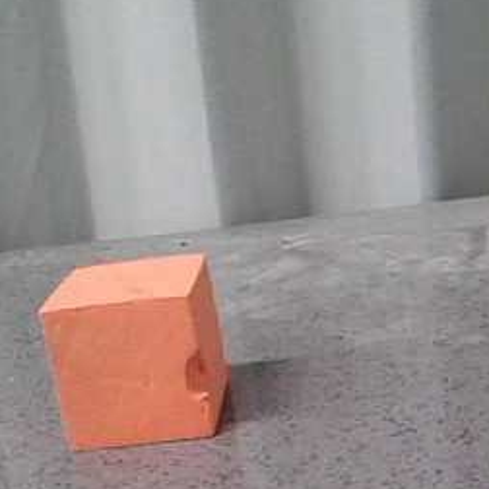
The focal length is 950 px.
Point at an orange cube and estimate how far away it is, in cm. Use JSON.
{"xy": [134, 352], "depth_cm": 37.7}
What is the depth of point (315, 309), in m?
0.530
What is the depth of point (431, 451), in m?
0.361
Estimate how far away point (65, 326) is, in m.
0.373
